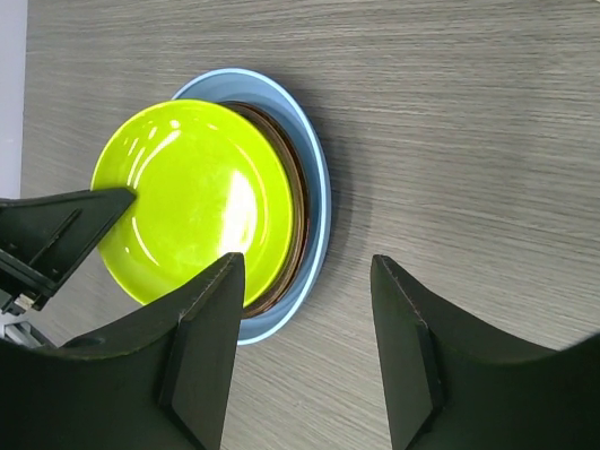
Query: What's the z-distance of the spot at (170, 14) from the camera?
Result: Approximately 388mm.
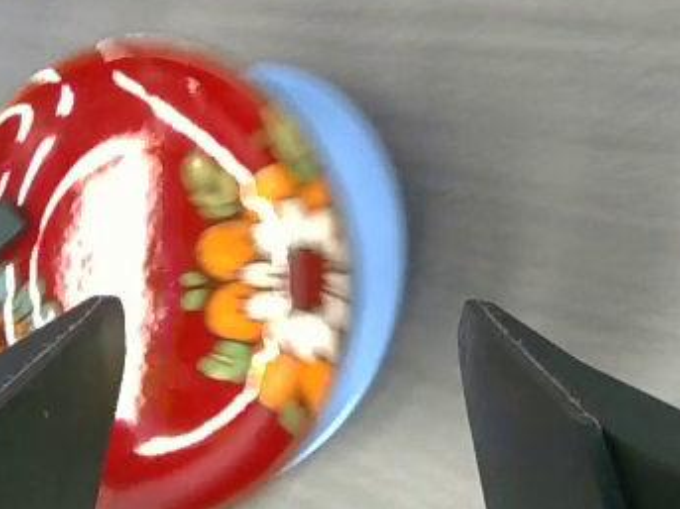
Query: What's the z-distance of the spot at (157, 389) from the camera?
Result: Approximately 246mm.
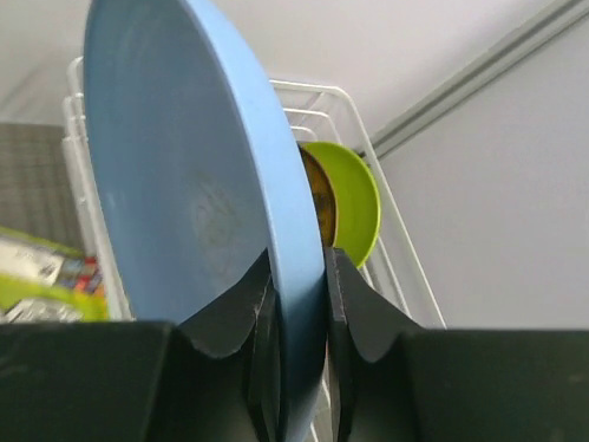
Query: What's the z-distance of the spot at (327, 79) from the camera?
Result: Approximately 510mm.
